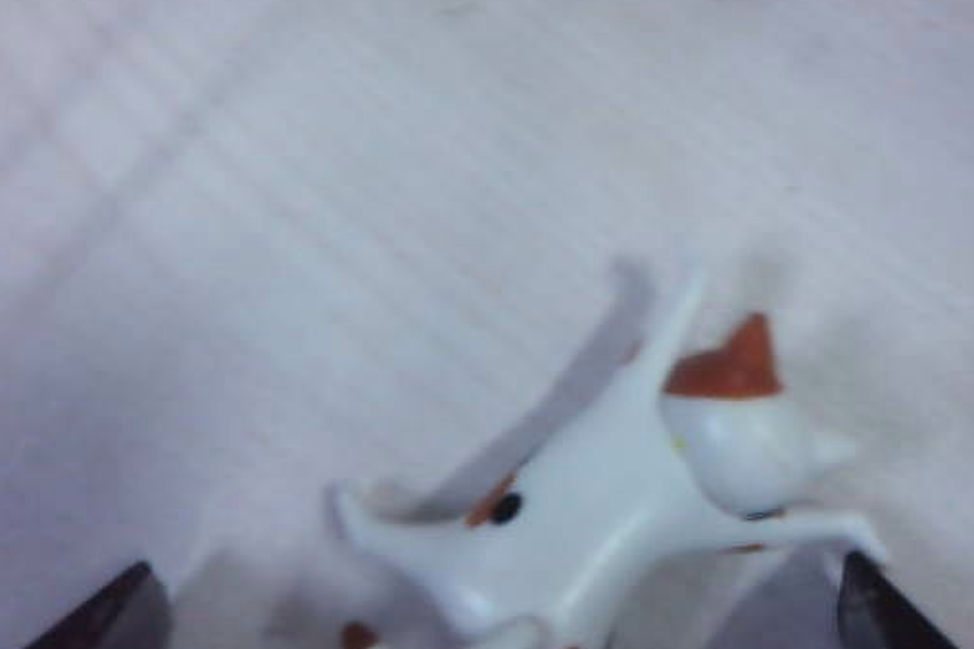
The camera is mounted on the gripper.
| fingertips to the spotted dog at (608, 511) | 13mm |
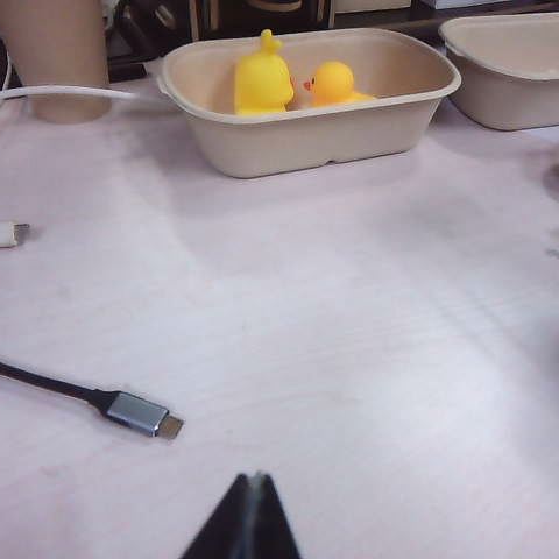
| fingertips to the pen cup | 327mm |
